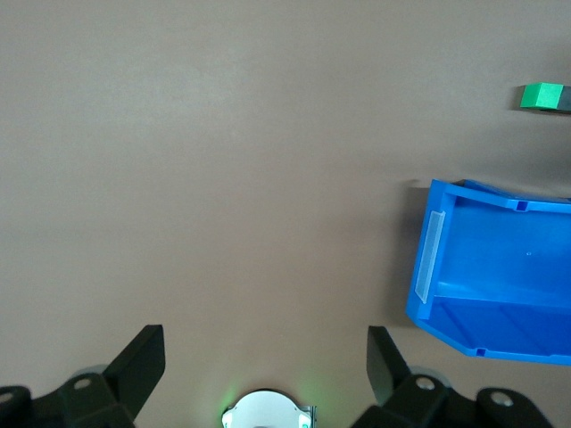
The spot at pixel (x=399, y=164) sits 22.9 inches from the camera.
The spot at pixel (x=372, y=399) sits 28.2 inches from the camera.
The spot at pixel (x=516, y=64) lies at roughly 20.9 inches from the camera.
The distance separating the spot at pixel (x=87, y=58) and the spot at pixel (x=328, y=274) is roughly 21.6 inches.
From the lens, the spot at pixel (x=328, y=274) is about 25.3 inches away.
The spot at pixel (x=87, y=58) appears at a camera distance of 22.0 inches.
The spot at pixel (x=372, y=399) lies at a distance from the spot at pixel (x=516, y=64) of about 26.3 inches.
